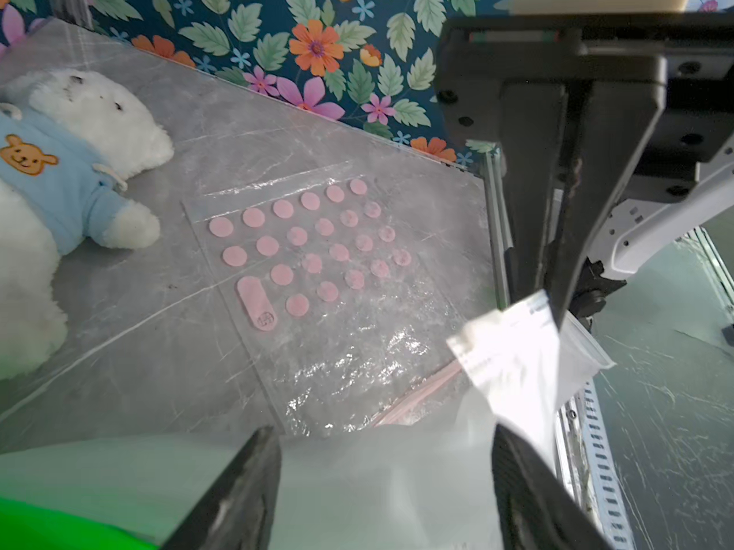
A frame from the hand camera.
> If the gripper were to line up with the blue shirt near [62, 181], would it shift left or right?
left
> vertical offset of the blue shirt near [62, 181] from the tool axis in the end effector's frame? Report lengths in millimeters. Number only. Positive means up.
-35
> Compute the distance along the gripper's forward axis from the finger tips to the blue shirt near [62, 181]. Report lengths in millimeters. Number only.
266
